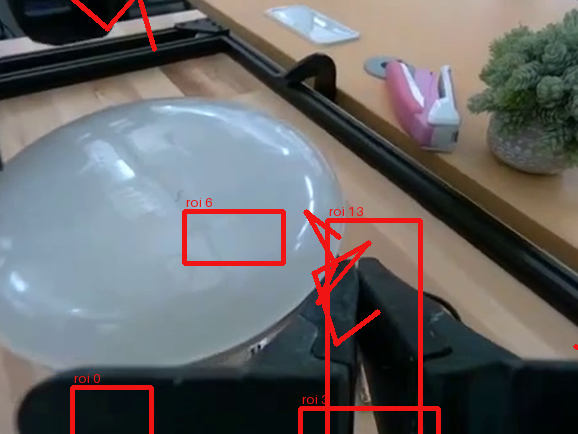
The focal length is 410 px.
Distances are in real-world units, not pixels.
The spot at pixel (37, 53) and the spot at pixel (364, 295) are 56.9 cm apart.
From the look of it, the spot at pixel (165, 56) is 54.4 cm from the camera.
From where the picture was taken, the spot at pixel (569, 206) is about 36.1 cm away.
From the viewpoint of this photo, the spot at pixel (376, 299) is 8.1 cm away.
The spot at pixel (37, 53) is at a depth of 51.3 cm.
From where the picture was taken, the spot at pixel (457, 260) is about 30.8 cm away.
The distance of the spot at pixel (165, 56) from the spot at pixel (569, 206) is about 49.3 cm.
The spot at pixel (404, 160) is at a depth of 37.1 cm.
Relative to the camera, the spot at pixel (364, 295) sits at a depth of 9.0 cm.
